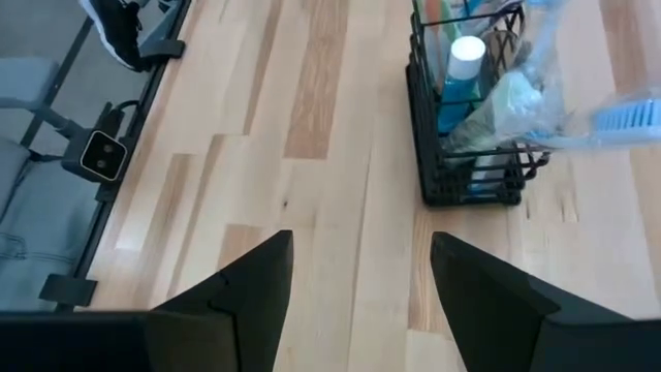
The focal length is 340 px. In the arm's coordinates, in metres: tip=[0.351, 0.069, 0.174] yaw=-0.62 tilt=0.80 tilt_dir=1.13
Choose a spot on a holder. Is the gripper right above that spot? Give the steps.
Holder: pixel (448, 185)
Spot straight below the gripper: (384, 301)
Gap right in the image ≈ 0.055 m
Gap up in the image ≈ 0.079 m
Image right, in the arm's axes = (cos(yaw), sin(yaw)) = (cos(-0.62), sin(-0.62)) = (0.814, -0.581)
Image up, in the arm's axes = (-sin(yaw), cos(yaw)) = (0.581, 0.814)
Move = gap right × image right + gap up × image up = 0.055 × (0.814, -0.581) + 0.079 × (0.581, 0.814) = (0.091, 0.032) m
Target = tip + move = (0.351, 0.069) + (0.091, 0.032) = (0.442, 0.101) m
Length of the move = √(0.091² + 0.032²) = 0.096 m
Lined up (within 0.02 m)? 0.096 ≥ 0.02, so no
